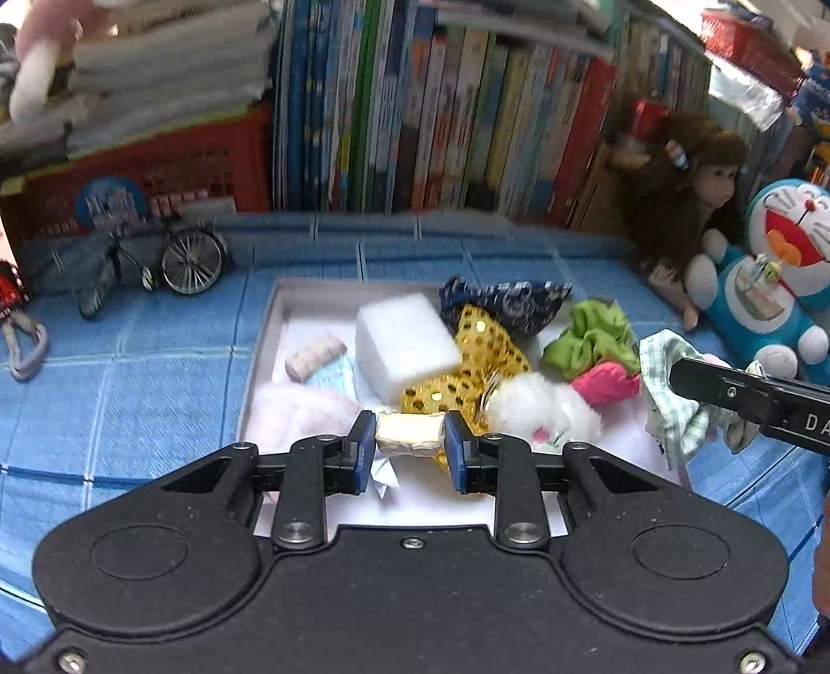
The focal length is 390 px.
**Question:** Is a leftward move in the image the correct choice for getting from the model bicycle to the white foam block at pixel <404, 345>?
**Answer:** no

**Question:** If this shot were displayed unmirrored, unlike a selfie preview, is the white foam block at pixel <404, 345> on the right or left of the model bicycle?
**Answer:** right

